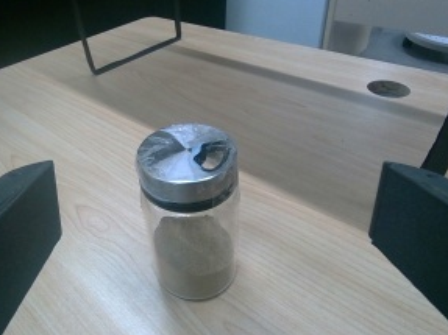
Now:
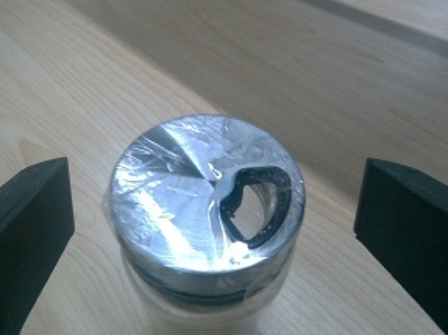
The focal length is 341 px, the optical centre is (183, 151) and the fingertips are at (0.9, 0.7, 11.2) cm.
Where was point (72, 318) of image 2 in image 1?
[101, 290]
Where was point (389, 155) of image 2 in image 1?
[314, 164]
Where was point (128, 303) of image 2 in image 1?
[141, 274]
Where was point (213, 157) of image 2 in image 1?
[189, 140]
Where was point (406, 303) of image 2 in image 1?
[331, 249]
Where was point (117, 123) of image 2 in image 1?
[117, 164]
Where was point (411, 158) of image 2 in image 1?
[329, 165]
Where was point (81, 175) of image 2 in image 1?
[95, 199]
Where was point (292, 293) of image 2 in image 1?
[255, 253]
